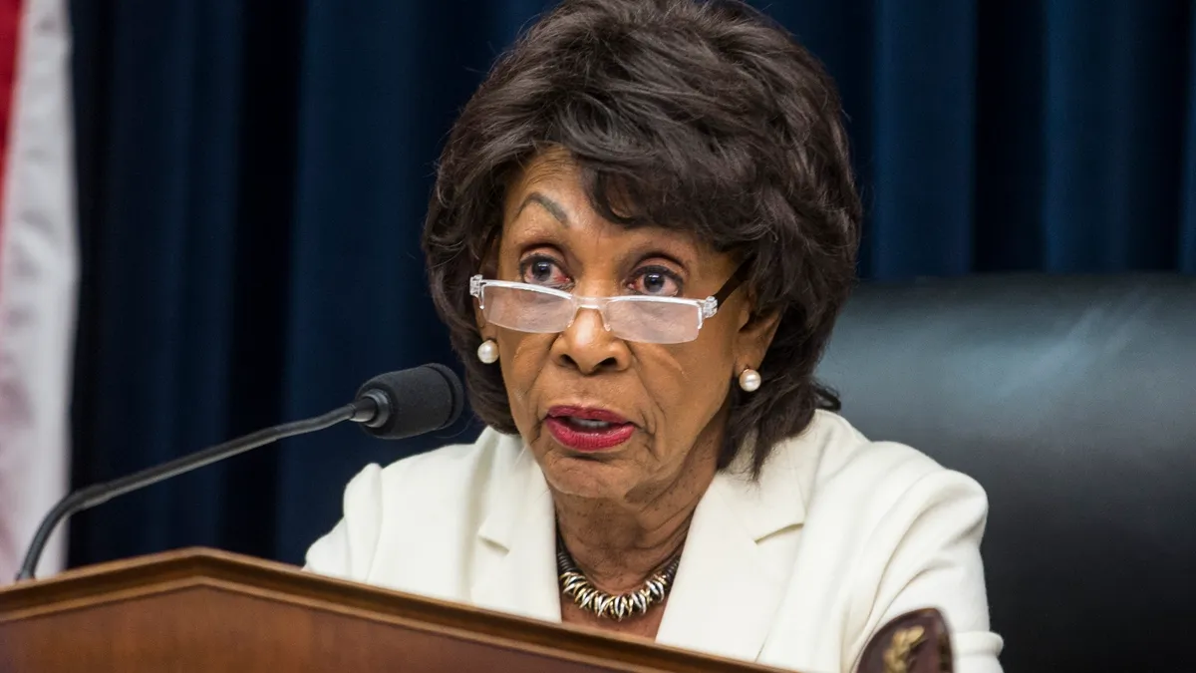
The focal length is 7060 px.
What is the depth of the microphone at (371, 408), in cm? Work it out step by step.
Opposite edges: (30, 540), (462, 382)
Physical size parallel to the image plane ≈ 23.8 cm
Size in pixels = √((462 − 30)² + (540 − 382)²) = 460 px
Depth = focal length × physical size / size in pixels = 7060 × 23.8 / 460 = 365.3 cm
